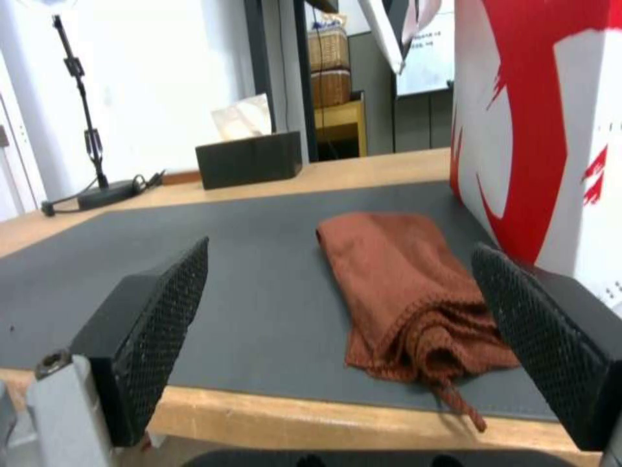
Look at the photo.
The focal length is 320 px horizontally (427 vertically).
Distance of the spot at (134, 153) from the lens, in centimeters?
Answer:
~99.6 centimeters
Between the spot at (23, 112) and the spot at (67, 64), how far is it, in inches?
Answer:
~12.4 inches
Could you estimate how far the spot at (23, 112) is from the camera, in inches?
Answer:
~38.7 inches
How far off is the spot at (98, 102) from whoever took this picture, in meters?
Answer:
~0.973 meters
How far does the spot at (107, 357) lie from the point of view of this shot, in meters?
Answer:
~0.068 meters
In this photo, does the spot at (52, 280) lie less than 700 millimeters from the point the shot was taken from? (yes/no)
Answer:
yes
